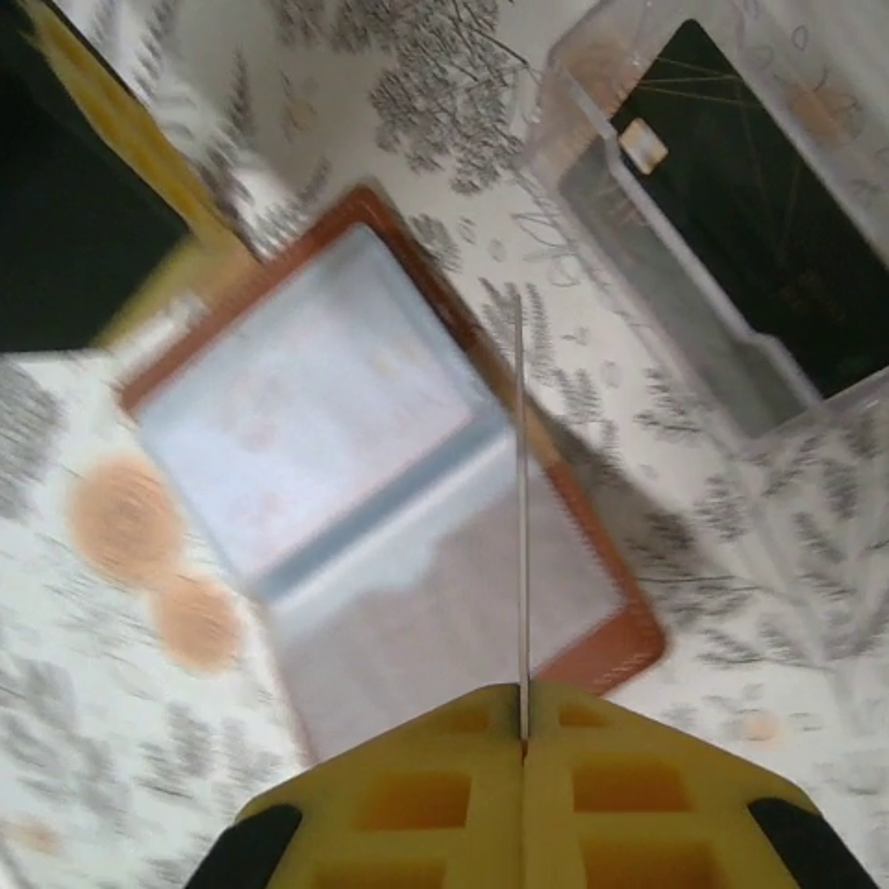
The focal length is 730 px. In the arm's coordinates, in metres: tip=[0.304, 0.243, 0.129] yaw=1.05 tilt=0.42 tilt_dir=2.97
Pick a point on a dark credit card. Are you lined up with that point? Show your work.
Dark credit card: at (702, 143)
Going straight down, the gripper lands at: (574, 554)
Error right in the image ≈ 0.031 m
Error up in the image ≈ 0.099 m
Image right, in the arm's axes = (cos(yaw), sin(yaw)) = (cos(1.05), sin(1.05)) = (0.498, 0.867)
Image up, in the arm's axes = (-sin(yaw), cos(yaw)) = (-0.867, 0.498)
Move = error right × image right + error up × image up = 0.031 × (0.498, 0.867) + 0.099 × (-0.867, 0.498) = (-0.070, 0.076) m
Target = tip + move = (0.304, 0.243) + (-0.070, 0.076) = (0.234, 0.319) m
Distance to move = √((-0.070)² + 0.076²) = 0.103 m
Lined up (within 0.02 m)? 0.103 ≥ 0.02, so no
